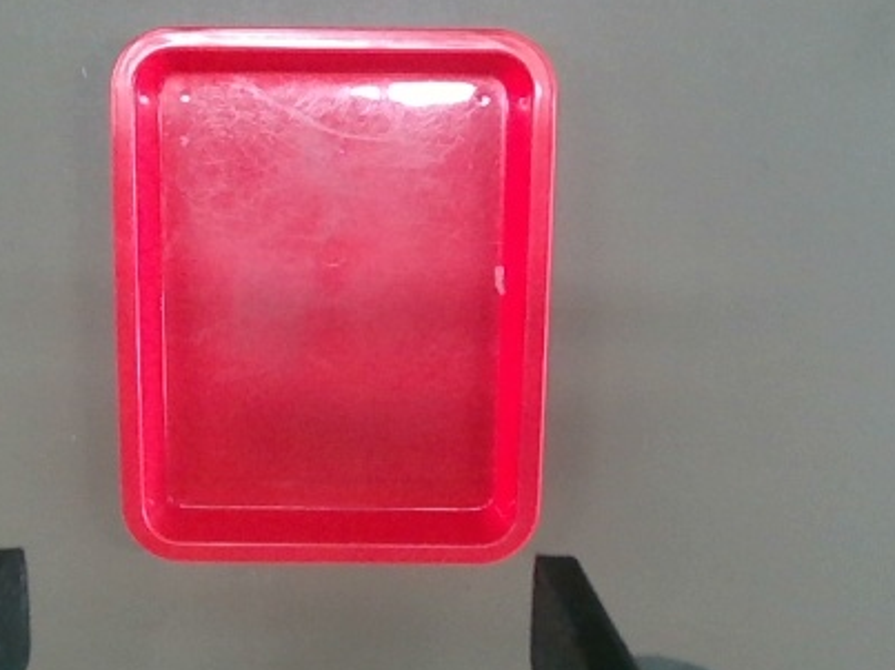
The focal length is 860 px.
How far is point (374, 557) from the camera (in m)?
0.55
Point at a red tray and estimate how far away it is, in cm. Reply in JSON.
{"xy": [327, 291], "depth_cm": 55.4}
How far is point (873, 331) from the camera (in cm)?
55.8
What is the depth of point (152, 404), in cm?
55.1
